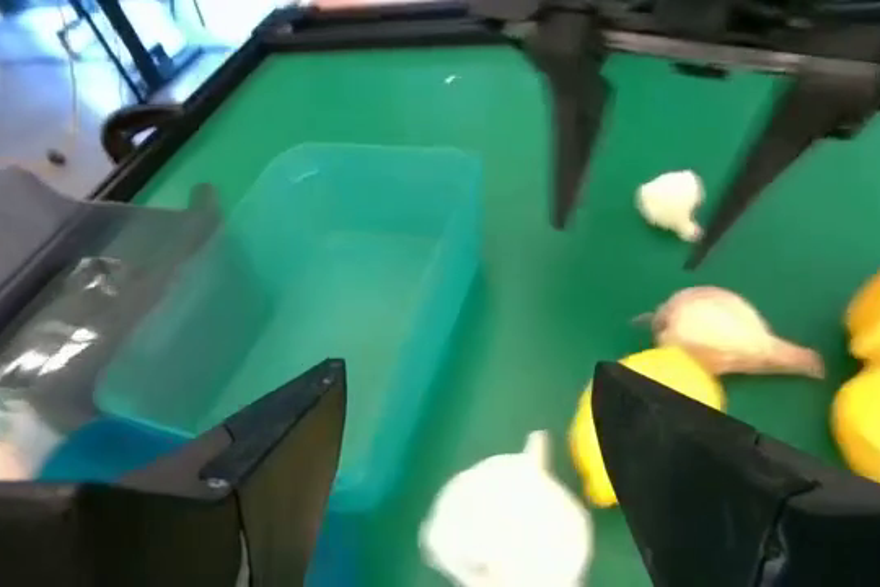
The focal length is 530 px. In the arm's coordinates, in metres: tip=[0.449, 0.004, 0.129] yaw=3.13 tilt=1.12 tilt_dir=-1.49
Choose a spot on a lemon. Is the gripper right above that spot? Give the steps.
Lemon: pixel (662, 364)
Spot straight below the gripper: (492, 539)
Gap right in the picture ≈ 0.073 m
Gap up in the picture ≈ 0.064 m
Picture right, in the arm's axes = (cos(yaw), sin(yaw)) = (cos(3.13), sin(3.13)) = (-1.000, 0.012)
Picture up, in the arm's axes = (-sin(yaw), cos(yaw)) = (-0.012, -1.000)
Move = gap right × picture right + gap up × picture up = 0.073 × (-1.000, 0.012) + 0.064 × (-0.012, -1.000) = (-0.074, -0.063) m
New position = tip + move = (0.449, 0.004) + (-0.074, -0.063) = (0.375, -0.059) m
Length of the move = √((-0.074)² + (-0.063)²) = 0.097 m
Lined up (within 0.02 m)? 0.097 ≥ 0.02, so no
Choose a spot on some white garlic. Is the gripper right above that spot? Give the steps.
White garlic: pixel (507, 527)
Spot straight below the gripper: (492, 539)
Gap right in the picture ≈ 0.005 m
Gap up in the picture ≈ 0.004 m
Picture right, in the arm's axes = (cos(yaw), sin(yaw)) = (cos(3.13), sin(3.13)) = (-1.000, 0.012)
Picture up, in the arm's axes = (-sin(yaw), cos(yaw)) = (-0.012, -1.000)
Move = gap right × picture right + gap up × picture up = 0.005 × (-1.000, 0.012) + 0.004 × (-0.012, -1.000) = (-0.005, -0.004) m
New position = tip + move = (0.449, 0.004) + (-0.005, -0.004) = (0.444, 0.000) m
Length of the move = √((-0.005)² + (-0.004)²) = 0.006 m
Lined up (within 0.02 m)? 0.006 < 0.02, so yes
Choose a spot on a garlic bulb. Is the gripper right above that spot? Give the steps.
Garlic bulb: pixel (709, 323)
Spot straight below the gripper: (492, 539)
Gap right in the picture ≈ 0.100 m
Gap up in the picture ≈ 0.085 m
Picture right, in the arm's axes = (cos(yaw), sin(yaw)) = (cos(3.13), sin(3.13)) = (-1.000, 0.012)
Picture up, in the arm's axes = (-sin(yaw), cos(yaw)) = (-0.012, -1.000)
Move = gap right × picture right + gap up × picture up = 0.100 × (-1.000, 0.012) + 0.085 × (-0.012, -1.000) = (-0.101, -0.084) m
New position = tip + move = (0.449, 0.004) + (-0.101, -0.084) = (0.348, -0.080) m
Length of the move = √((-0.101)² + (-0.084)²) = 0.131 m
Lined up (within 0.02 m)? 0.131 ≥ 0.02, so no
